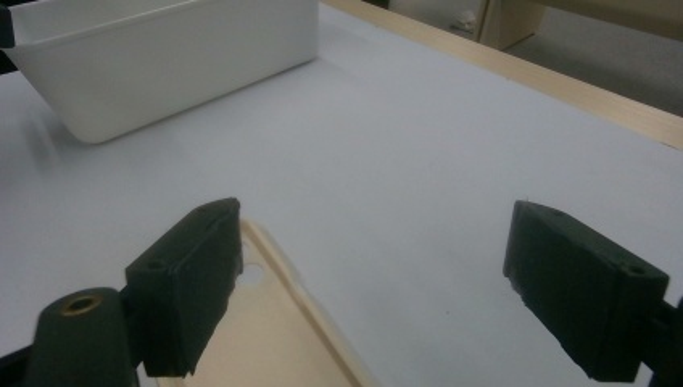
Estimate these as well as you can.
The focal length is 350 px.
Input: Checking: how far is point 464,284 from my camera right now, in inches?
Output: 8.3 inches
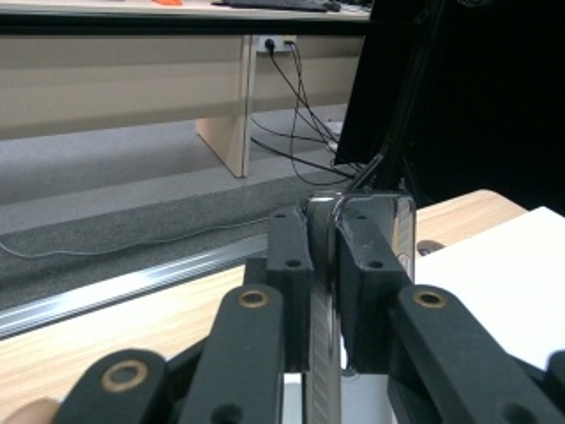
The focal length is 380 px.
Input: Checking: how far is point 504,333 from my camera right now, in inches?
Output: 15.9 inches
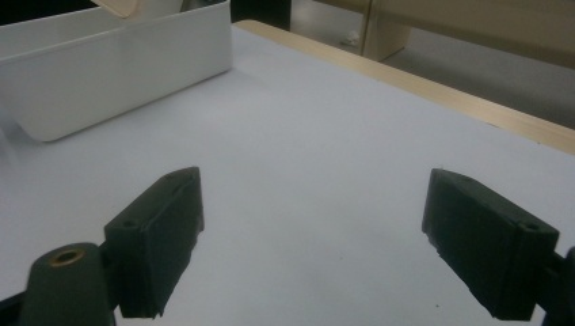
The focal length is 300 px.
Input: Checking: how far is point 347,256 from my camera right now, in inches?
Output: 8.7 inches
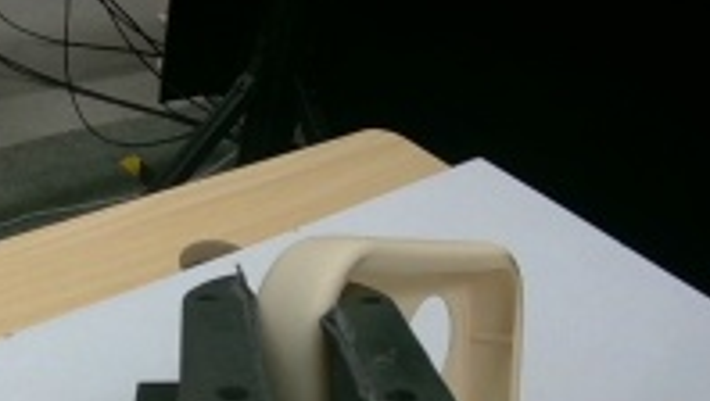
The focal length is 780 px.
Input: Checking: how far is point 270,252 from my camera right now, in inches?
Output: 19.0 inches
